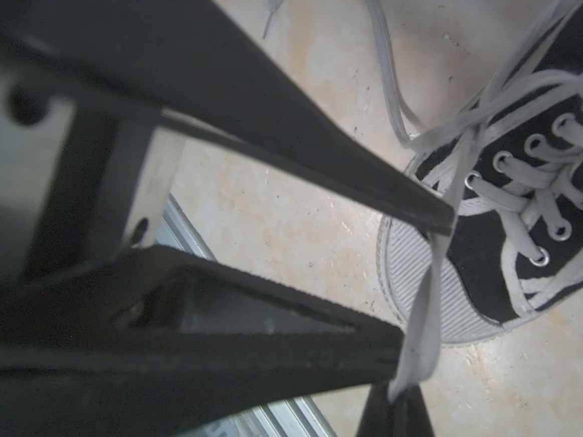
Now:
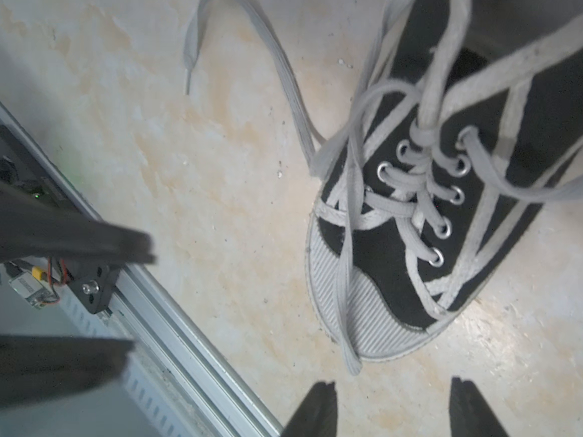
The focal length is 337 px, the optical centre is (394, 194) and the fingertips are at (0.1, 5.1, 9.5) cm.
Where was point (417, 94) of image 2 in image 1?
out of view
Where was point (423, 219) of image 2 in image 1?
[536, 216]
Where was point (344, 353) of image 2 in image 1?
[412, 333]
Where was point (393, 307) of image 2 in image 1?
[473, 297]
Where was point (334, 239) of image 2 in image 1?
[425, 219]
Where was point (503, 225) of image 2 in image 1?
out of view
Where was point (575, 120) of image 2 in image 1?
out of view
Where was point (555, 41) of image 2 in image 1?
out of view
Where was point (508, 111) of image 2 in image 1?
out of view
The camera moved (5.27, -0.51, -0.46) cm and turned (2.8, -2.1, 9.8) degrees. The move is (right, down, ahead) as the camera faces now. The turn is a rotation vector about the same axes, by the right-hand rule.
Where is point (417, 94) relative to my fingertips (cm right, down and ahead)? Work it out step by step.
Same point in image 1: out of view, so can't triangulate
Depth by eye ~ 11.2 cm
Right of the camera ~ 0.8 cm
Down from the camera ~ -3.1 cm
Offset = (right, down, depth) - fingertips = (0.8, -3.1, 11.2) - (0.1, 5.1, 9.5) = (0.7, -8.2, 1.7) cm
Between the fingers? no
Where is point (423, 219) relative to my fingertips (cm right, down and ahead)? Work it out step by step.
Same point in image 1: (536, 216)
Lens distortion: small
Without the rotation = (536, 216) rotated by (-2.8, 2.1, -9.8) degrees = (554, 207)
Parallax in x = 554 - 423 = 131 px
Pixels from centre = 554 - 394 = 160 px
Depth = (focal length * move right - pixels from centre * move ahead) / parallax = (337 * 5.27 - 160 * (-0.46)) / 131 = (1775.99 - (-73.6)) / 131 = 1849.59 / 131 = 14.1 cm
Right of the camera = (x - centre x) * depth / focal length = (423 - 394) * 14.1 / 337 = 1.2 cm
Down from the camera = (y - centre y) * depth / focal length = (219 - 194) * 14.1 / 337 = 1.0 cm
Offset = (right, down, depth) - fingertips = (1.2, 1.0, 14.1) - (0.1, 5.1, 9.5) = (1.1, -4.1, 4.6) cm
Between the fingers? no
